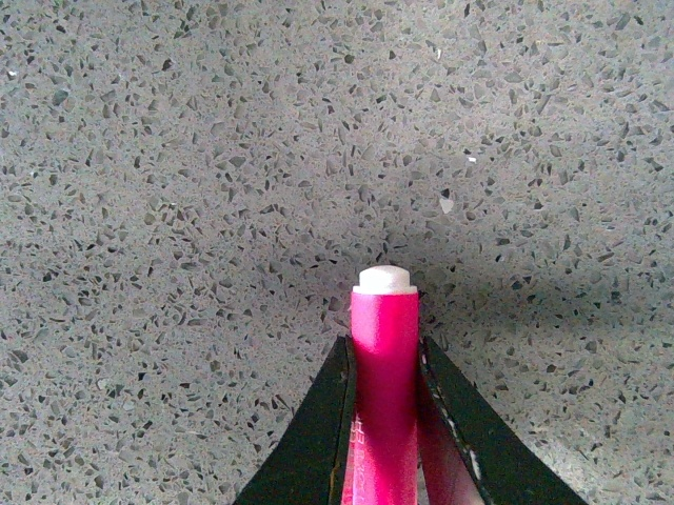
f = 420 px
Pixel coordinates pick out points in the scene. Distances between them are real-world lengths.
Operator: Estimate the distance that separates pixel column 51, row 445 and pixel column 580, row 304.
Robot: My estimate is 0.143 m.
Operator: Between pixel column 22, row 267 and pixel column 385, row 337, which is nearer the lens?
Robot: It looks like pixel column 385, row 337 is nearer.
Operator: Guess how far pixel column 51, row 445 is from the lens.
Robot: About 0.112 m.
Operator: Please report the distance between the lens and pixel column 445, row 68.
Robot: Close to 0.106 m.
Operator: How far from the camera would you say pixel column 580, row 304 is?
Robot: It's 0.102 m away.
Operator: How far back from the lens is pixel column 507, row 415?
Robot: Roughly 0.103 m from the viewpoint.
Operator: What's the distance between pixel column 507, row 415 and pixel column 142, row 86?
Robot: approx 0.127 m
